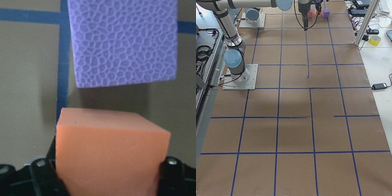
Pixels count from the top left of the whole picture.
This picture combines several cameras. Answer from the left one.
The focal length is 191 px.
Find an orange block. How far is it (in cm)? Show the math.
Location: (111, 151)
Edges: (56, 151), (165, 157)
Span in the image = √((165 - 56)² + (157 - 151)²) = 109 px
Actual span ≈ 6.3 cm
Distance from the camera = focal length · actual span / span in the image = 191 · 6.3 / 109 = 11.0 cm
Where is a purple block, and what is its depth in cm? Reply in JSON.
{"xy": [123, 41], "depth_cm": 10.5}
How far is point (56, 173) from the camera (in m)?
0.098
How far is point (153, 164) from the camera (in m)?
0.107
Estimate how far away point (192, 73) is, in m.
0.175
